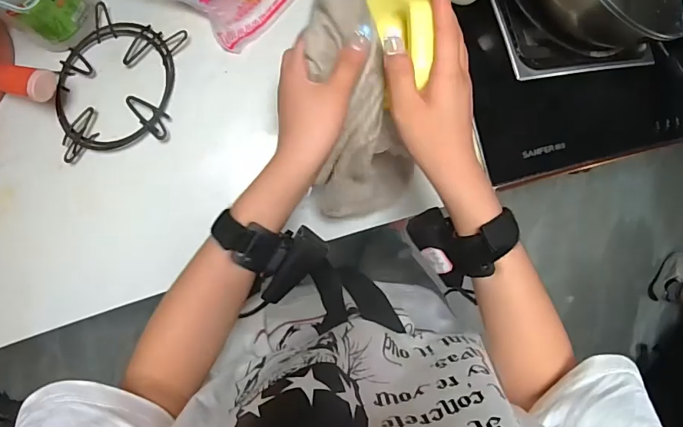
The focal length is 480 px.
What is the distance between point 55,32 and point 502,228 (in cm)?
52.8

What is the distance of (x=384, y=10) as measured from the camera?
1.246 feet

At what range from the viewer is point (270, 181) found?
37.0 centimetres

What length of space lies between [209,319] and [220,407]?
0.222 ft

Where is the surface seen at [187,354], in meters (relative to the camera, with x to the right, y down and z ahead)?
(-0.118, 0.105, 0.336)

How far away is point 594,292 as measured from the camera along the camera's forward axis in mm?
1464

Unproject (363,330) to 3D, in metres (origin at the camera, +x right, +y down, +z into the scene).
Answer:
(0.016, 0.087, 0.346)

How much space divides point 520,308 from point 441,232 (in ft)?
0.30

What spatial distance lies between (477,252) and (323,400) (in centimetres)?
16.6

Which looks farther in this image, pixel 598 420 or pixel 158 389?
pixel 158 389

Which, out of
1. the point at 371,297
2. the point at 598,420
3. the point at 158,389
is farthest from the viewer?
the point at 371,297

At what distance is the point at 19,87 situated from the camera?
406 millimetres

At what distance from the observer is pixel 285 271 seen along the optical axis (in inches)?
15.74

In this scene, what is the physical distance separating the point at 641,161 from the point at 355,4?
5.118 feet

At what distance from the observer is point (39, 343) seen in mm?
1216

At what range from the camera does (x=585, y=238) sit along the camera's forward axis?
1449 mm

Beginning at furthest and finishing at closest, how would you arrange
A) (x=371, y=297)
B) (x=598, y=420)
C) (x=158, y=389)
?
(x=371, y=297) → (x=158, y=389) → (x=598, y=420)

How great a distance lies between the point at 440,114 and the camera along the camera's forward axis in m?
0.34

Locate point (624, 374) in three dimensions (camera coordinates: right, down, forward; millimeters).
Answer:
(206, 111, 285)

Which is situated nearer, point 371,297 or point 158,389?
point 158,389

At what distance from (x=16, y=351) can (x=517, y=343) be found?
1.50 meters

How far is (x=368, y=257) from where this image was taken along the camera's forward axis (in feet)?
2.90
